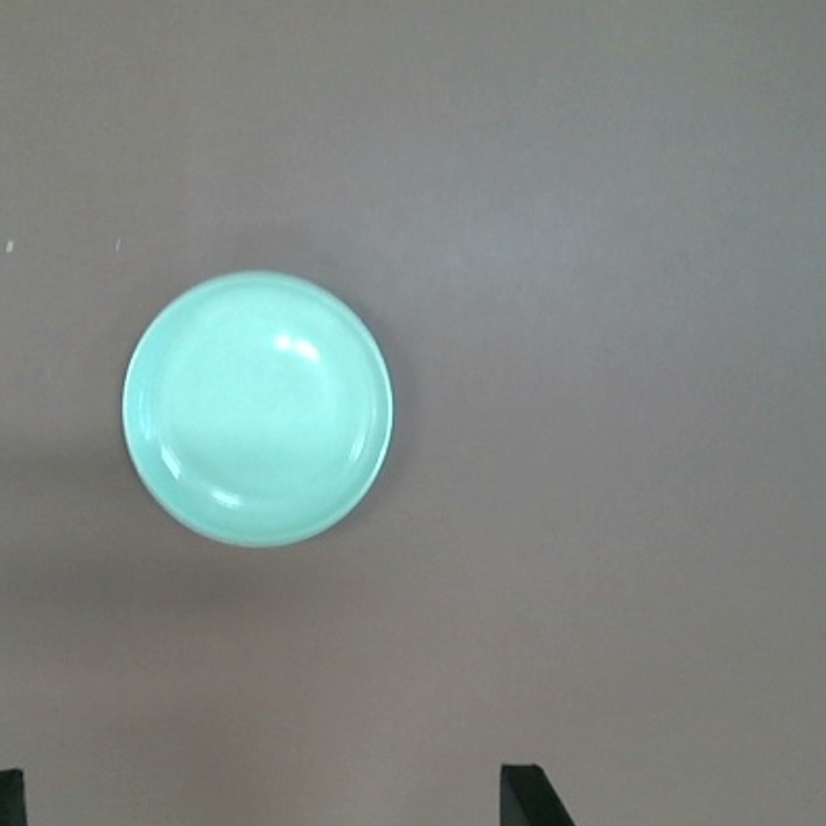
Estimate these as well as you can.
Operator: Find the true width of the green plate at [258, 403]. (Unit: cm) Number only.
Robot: 19.7
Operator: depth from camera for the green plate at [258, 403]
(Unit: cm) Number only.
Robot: 61.0
